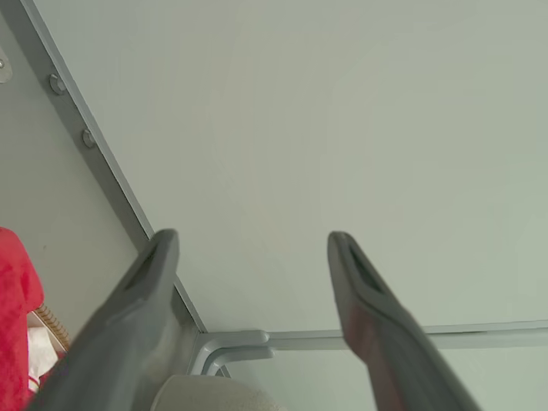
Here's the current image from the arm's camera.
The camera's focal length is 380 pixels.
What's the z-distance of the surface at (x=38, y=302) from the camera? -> 37.4 cm.
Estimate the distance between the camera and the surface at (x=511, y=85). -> 52.1 cm.
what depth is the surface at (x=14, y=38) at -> 57.0 cm.
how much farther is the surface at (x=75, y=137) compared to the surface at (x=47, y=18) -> 14.5 cm.
